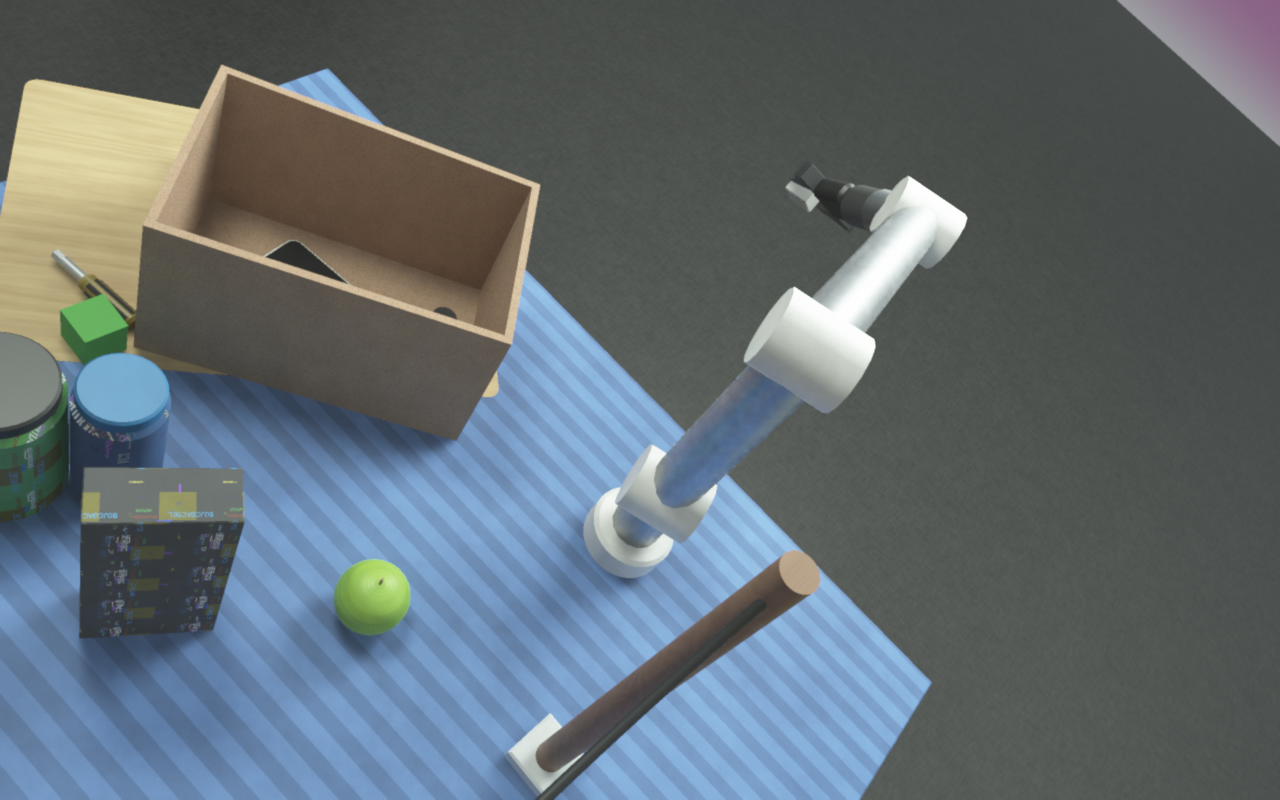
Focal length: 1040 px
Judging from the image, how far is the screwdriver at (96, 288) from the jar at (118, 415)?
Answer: Around 240mm
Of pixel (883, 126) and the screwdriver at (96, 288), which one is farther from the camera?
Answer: Pixel (883, 126)
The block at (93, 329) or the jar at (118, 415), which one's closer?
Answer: The jar
